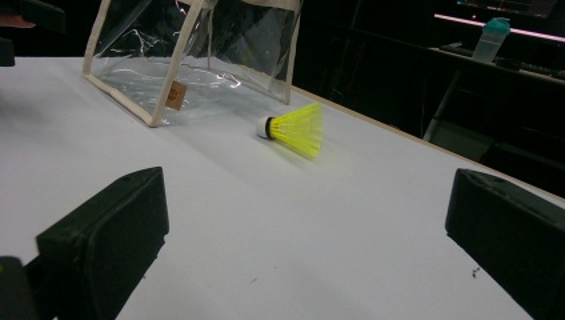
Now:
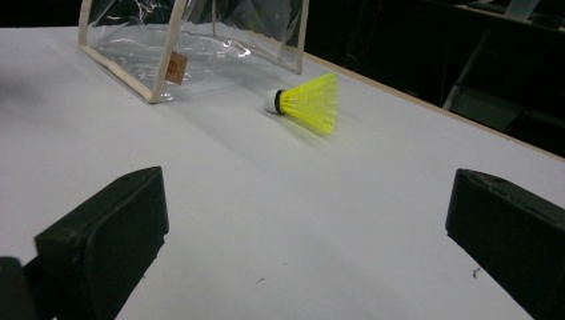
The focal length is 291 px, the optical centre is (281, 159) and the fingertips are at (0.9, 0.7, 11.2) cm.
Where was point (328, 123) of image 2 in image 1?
[314, 147]
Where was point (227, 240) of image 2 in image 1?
[221, 246]
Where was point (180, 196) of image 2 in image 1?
[178, 208]
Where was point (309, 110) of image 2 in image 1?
[296, 135]
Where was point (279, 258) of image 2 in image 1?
[270, 262]
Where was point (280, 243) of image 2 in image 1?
[271, 249]
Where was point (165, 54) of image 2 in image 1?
[167, 82]
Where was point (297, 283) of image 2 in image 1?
[287, 283]
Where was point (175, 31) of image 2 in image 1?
[177, 62]
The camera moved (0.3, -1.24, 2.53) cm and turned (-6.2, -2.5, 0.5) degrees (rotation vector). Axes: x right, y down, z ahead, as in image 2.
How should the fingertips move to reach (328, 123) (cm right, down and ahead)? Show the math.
Same point in image 1: (314, 147)
Lens distortion: small
Without the rotation = (314, 147) rotated by (6.2, 2.5, -0.5) degrees = (327, 115)
Disparity in y = 115 - 123 = -8 px, too small to triangulate
Depth ≈ 31.7 cm
Right of the camera = (x - centre x) * depth / focal length = (328 - 281) * 31.7 / 291 = 5.1 cm
Down from the camera = (y - centre y) * depth / focal length = (123 - 159) * 31.7 / 291 = -3.9 cm
Offset = (right, down, depth) - fingertips = (5.1, -3.9, 31.7) - (0.9, 0.7, 11.2) = (4.2, -4.6, 20.5) cm
If I closed now, would that point be between the fingertips? no
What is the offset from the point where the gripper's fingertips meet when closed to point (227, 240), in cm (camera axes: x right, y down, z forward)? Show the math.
Same point in image 1: (221, 246)
Lens distortion: small
Without the rotation = (221, 246) rotated by (6.2, 2.5, -0.5) degrees = (236, 213)
Disparity in y = 213 - 240 = -27 px
Pixels from centre = 213 - 159 = 54 px
Depth = (focal length * move down - pixels from centre * move ahead) / disparity = (291 * (-1.24) - 54 * 2.53) / (-27) = (-360.84 - 136.62) / (-27) = -497.46 / (-27) = 18.4 cm
Right of the camera = (x - centre x) * depth / focal length = (227 - 281) * 18.4 / 291 = -3.4 cm
Down from the camera = (y - centre y) * depth / focal length = (240 - 159) * 18.4 / 291 = 5.1 cm
Offset = (right, down, depth) - fingertips = (-3.4, 5.1, 18.4) - (0.9, 0.7, 11.2) = (-4.3, 4.4, 7.2) cm
If I closed now, would that point be between the fingertips? no
